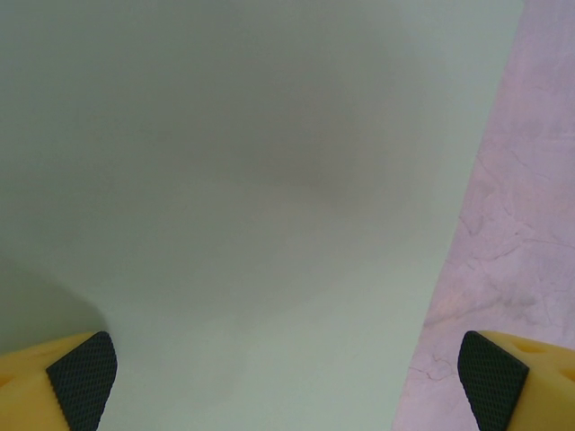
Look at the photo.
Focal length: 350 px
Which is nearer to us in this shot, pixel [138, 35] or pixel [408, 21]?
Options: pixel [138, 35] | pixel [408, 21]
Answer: pixel [138, 35]
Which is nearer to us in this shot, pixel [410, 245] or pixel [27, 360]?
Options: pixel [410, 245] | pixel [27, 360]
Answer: pixel [27, 360]
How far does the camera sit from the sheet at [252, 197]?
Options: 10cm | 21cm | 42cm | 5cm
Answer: 10cm
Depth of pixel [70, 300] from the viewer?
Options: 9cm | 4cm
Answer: 9cm
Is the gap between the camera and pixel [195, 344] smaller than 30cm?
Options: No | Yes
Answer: Yes
